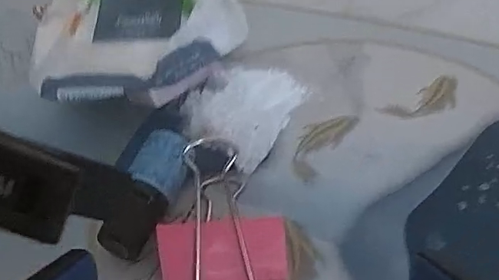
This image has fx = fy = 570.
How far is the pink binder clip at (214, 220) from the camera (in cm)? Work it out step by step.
True span ≈ 4.4 cm
Opposite edges: (163, 224), (273, 217)
Span in the image = sqrt((273 - 163)^2 + (224 - 217)^2) = 110 px
Depth = focal length * true span / span in the image = 570 * 4.4 / 110 = 22.8 cm
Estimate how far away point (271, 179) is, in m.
0.274
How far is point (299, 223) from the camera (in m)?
0.255
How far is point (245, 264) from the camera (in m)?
0.223
